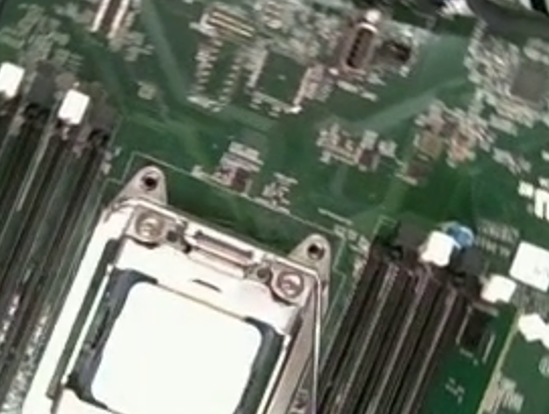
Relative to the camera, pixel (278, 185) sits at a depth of 25.5 cm.
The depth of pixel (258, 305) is 24.8 cm.
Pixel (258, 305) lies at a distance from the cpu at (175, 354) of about 2.9 cm.
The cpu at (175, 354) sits 24.4 cm from the camera.
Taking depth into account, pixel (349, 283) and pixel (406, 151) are 4.5 cm apart.
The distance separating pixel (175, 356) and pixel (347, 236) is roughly 6.5 cm.
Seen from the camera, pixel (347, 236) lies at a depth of 26.0 cm.
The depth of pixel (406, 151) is 26.2 cm.
